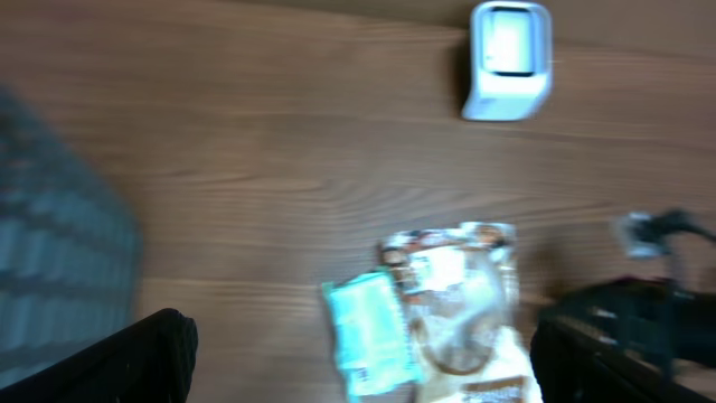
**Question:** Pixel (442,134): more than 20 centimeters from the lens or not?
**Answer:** Yes

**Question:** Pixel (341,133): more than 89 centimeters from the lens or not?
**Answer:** No

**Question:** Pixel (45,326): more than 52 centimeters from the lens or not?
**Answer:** No

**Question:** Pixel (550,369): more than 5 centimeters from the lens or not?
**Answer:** Yes

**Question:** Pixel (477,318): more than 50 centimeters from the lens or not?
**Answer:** No

